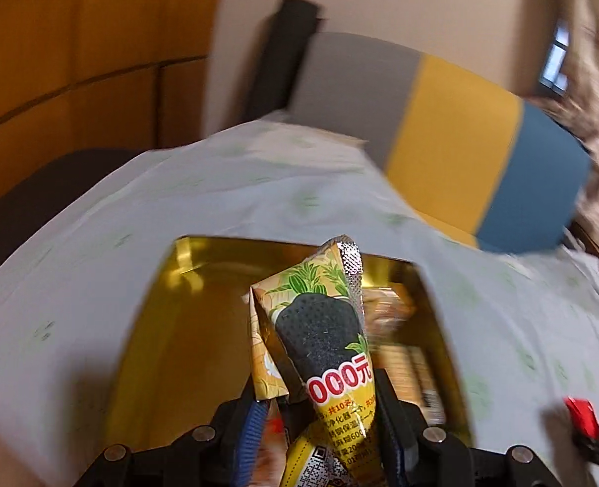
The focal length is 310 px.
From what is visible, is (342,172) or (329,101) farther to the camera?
(329,101)

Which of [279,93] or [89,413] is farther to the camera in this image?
[279,93]

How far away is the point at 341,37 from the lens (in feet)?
2.874

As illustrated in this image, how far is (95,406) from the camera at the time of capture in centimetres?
19.8

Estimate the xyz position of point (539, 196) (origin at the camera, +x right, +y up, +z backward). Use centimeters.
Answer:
(85.0, 21.3, -84.8)

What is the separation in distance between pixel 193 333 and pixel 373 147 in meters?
0.866

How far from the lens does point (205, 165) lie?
0.571 metres

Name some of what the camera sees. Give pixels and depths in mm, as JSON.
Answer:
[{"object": "shiny gold tray", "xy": [151, 344], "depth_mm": 242}, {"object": "crinkled yellow foil snack packet", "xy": [325, 374], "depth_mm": 86}, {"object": "pale cloth", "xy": [126, 206], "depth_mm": 431}]

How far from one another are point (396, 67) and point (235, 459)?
3.522 feet

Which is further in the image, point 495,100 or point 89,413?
point 495,100

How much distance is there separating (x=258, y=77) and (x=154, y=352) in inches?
42.41

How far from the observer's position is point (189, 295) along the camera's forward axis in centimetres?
31.6

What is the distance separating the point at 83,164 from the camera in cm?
54.2

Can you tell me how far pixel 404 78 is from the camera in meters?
0.860

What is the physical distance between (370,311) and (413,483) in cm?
24.4

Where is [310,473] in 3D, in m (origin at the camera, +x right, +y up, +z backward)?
(0.003, -0.074, -0.079)

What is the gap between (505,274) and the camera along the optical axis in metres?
0.472

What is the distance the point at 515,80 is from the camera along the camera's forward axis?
0.908 meters
